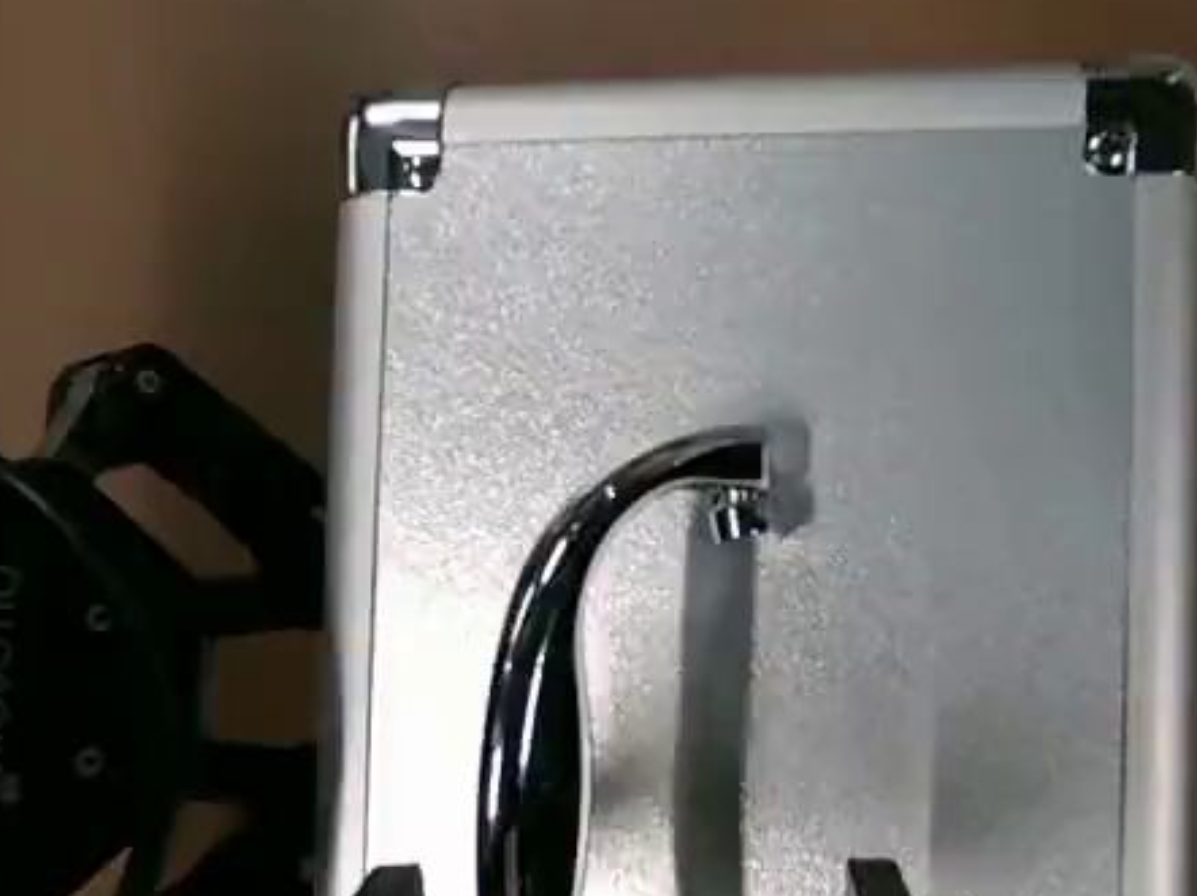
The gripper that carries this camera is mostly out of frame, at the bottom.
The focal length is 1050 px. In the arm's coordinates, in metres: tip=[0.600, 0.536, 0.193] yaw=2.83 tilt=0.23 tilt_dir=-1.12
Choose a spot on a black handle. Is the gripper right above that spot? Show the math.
Black handle: pixel (534, 791)
Going straight down, the gripper lands at: (673, 851)
Error right in the image ~ -0.018 m
Error up in the image ~ 0.014 m
Image right, in the arm's axes = (cos(yaw), sin(yaw)) = (cos(2.83), sin(2.83)) = (-0.952, 0.307)
Image up, in the arm's axes = (-sin(yaw), cos(yaw)) = (-0.307, -0.952)
Move = error right * image right + error up * image up = -0.018 * (-0.952, 0.307) + 0.014 * (-0.307, -0.952) = (0.013, -0.019) m
New position = tip + move = (0.600, 0.536) + (0.013, -0.019) = (0.613, 0.517) m
Distance to move = sqrt(0.013**2 + (-0.019)**2) = 0.023 m
Lined up (within 0.02 m)? 0.023 >= 0.02, so no
